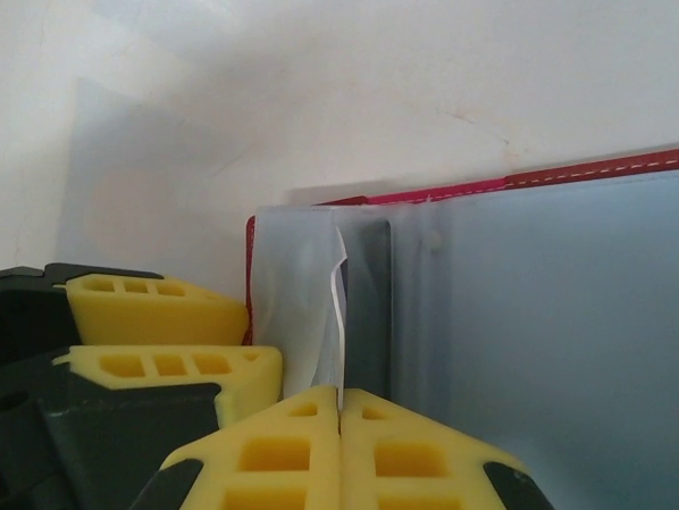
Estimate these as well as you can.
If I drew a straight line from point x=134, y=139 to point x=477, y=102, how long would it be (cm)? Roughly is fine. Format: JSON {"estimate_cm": 20}
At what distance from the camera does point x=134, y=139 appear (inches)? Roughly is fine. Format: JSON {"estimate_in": 10}
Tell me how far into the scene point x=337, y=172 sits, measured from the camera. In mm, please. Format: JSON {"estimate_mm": 157}
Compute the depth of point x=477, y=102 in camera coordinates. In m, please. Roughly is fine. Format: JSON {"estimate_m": 0.13}
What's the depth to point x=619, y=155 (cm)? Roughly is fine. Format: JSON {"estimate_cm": 10}
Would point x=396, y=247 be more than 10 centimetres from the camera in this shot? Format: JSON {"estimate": true}
